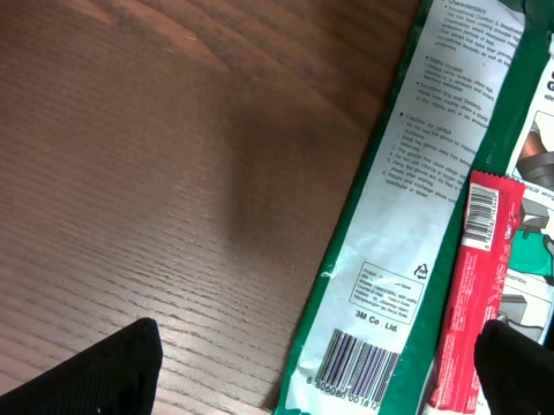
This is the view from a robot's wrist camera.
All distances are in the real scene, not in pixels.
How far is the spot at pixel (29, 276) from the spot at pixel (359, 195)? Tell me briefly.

Roughly 16.8 cm in a straight line.

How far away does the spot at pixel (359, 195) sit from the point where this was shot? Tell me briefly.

It's 19.1 cm away.

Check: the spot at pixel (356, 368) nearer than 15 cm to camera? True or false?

False

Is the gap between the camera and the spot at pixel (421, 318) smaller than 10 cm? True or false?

False

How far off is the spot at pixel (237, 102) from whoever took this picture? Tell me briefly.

Roughly 19.7 cm from the viewpoint.

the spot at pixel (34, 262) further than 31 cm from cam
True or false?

False

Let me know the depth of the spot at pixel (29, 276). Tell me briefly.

The camera is 19.6 cm from the spot at pixel (29, 276).

